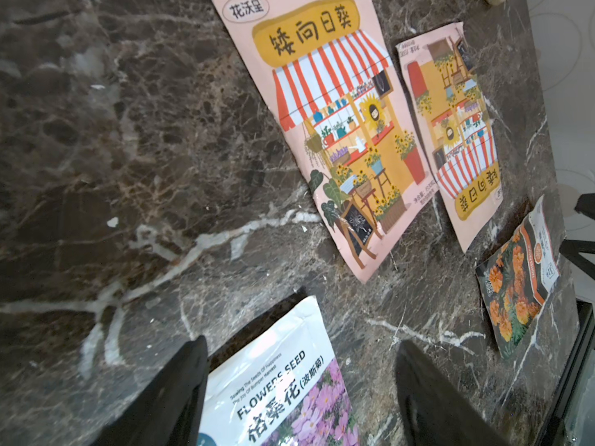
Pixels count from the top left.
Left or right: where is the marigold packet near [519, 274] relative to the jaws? Right, no doubt.
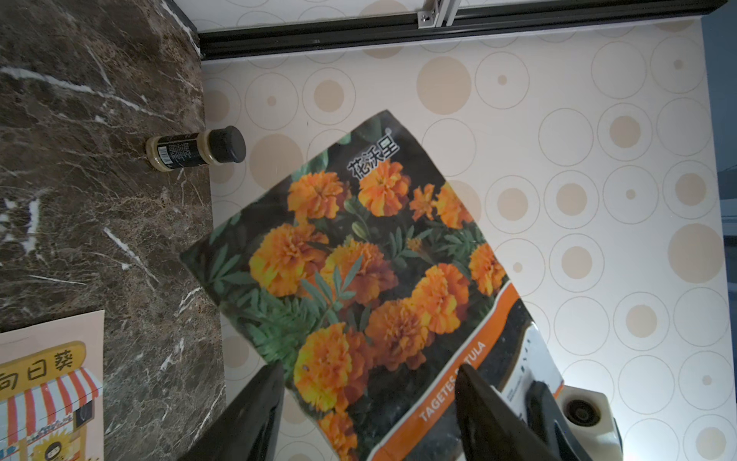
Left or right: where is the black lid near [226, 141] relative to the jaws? Left, no doubt.
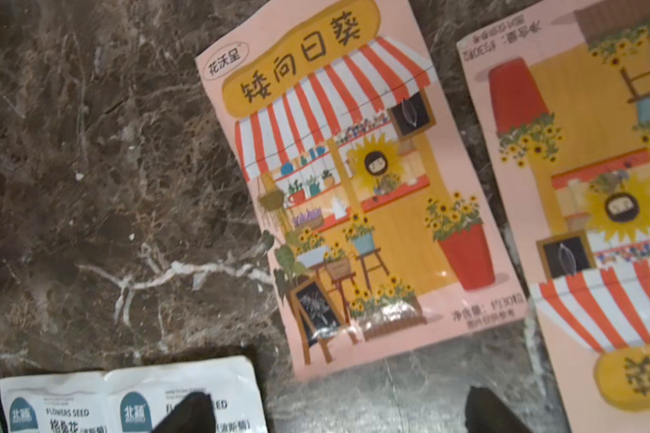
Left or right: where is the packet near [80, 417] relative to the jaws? Left, no doubt.
